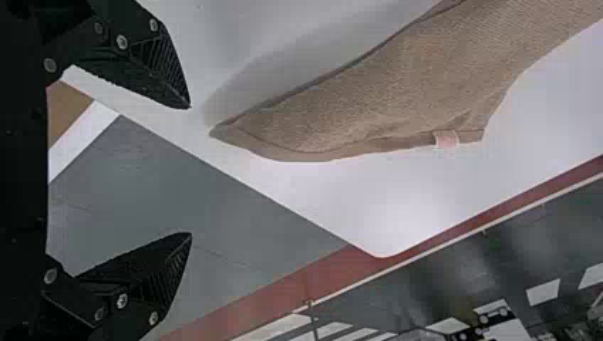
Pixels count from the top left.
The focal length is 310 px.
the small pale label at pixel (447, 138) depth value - 0.3 meters
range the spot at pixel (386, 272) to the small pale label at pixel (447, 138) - 3.0 meters
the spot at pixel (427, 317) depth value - 5.2 meters
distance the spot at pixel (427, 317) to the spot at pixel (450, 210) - 5.6 meters
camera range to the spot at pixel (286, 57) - 0.2 meters
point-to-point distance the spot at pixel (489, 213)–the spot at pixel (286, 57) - 2.8 meters
